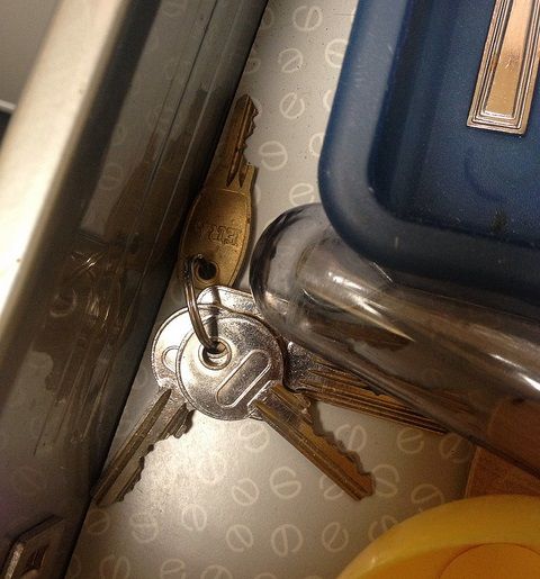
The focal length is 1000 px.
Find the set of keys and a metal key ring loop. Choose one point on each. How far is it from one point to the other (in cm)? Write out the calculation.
Set of keys: at (239, 349), depth: about 22.1 cm
Metal key ring loop: at (195, 306), depth: about 21.6 cm
Difference across the image: about 1.3 cm
Depth difference = 22.1 - 21.6 = 0.5 cm
Distance = sqrt(difference across the image^2 + depth difference^2) = sqrt(1.3^2 + 0.5^2) = 1.4 cm
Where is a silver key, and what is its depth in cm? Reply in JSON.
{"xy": [325, 373], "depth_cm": 21.8}
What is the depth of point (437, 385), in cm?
19.1
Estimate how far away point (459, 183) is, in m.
0.162
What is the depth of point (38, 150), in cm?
16.6
